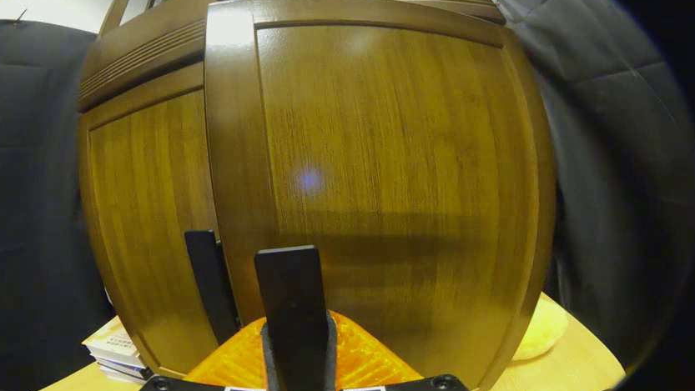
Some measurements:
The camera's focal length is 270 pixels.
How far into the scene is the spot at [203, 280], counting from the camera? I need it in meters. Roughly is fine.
0.21 meters, roughly.

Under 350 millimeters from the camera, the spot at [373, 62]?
Yes.

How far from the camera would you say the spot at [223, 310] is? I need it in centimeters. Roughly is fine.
Estimated at 22 centimeters.

